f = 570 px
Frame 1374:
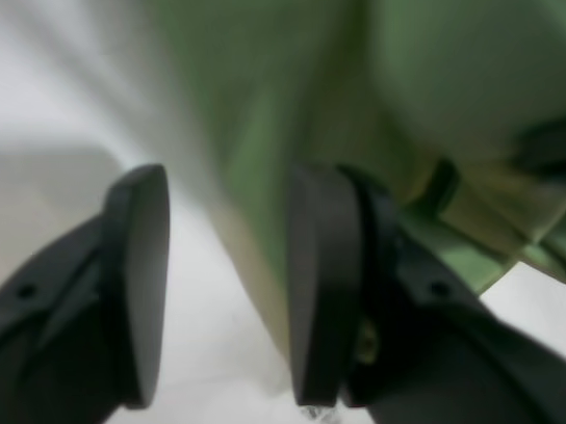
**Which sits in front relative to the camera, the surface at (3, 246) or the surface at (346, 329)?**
The surface at (346, 329).

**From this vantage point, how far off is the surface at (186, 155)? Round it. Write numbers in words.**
Sixteen centimetres.

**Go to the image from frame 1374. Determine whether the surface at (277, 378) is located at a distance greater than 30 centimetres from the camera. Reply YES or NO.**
NO.

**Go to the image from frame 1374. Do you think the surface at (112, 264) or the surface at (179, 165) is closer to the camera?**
The surface at (112, 264).

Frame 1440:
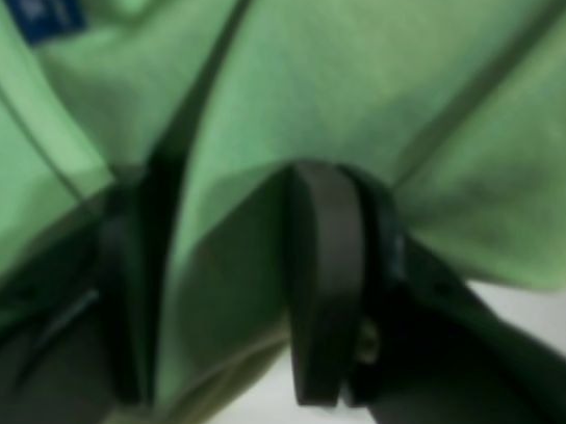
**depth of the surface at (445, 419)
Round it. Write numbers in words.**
Eight centimetres.

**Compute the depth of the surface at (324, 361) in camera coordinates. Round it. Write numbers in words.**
Nine centimetres.

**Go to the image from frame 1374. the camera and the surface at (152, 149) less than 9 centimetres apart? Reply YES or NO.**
NO.

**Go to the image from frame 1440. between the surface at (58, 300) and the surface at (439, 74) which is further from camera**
The surface at (439, 74).

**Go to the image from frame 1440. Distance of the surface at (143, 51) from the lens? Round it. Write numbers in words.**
Eleven centimetres.

